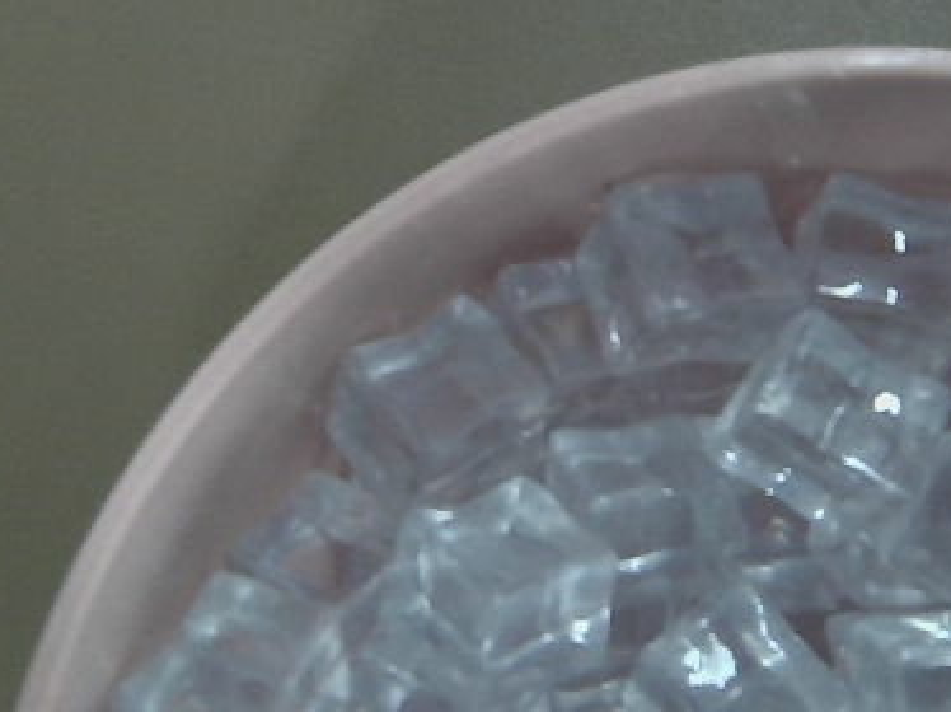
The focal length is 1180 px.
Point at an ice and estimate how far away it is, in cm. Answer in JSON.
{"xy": [896, 260], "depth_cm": 16.4}
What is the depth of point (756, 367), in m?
0.167
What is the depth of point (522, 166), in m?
0.140
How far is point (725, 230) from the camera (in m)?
0.164
